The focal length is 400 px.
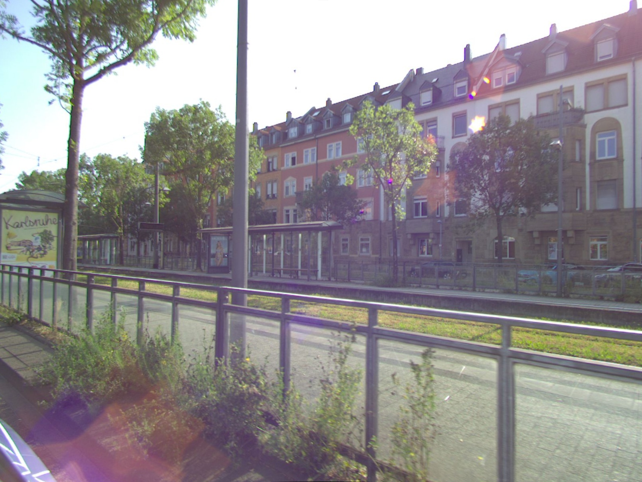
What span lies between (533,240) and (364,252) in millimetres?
16367

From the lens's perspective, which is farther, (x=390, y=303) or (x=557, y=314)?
(x=390, y=303)

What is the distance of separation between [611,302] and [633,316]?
2.61 m

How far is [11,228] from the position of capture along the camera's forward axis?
9.79 meters

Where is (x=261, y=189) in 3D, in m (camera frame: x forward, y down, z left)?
(53.58, -6.68, 8.02)

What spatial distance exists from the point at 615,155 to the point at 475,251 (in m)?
11.8

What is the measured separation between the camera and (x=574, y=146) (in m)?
28.6

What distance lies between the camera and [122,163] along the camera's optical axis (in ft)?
106

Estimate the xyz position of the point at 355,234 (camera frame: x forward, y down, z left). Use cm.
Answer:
(4275, -62, -366)

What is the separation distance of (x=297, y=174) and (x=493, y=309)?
132 feet

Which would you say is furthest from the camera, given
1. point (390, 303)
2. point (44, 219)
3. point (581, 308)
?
point (390, 303)

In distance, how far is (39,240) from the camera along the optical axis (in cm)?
1022

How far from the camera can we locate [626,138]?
1075 inches

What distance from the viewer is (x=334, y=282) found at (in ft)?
58.5

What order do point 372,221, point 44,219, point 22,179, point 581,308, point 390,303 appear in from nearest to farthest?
1. point 581,308
2. point 44,219
3. point 390,303
4. point 372,221
5. point 22,179

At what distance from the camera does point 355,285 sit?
16.7m

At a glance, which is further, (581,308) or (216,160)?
(216,160)

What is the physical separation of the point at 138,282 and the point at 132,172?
13646 mm

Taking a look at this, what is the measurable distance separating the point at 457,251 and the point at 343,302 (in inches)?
1000

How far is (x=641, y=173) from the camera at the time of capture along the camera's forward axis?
26.7 m

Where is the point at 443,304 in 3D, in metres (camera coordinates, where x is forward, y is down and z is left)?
(11.65, 1.80, -3.59)

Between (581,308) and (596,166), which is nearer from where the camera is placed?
(581,308)

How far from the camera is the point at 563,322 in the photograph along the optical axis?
9.24m
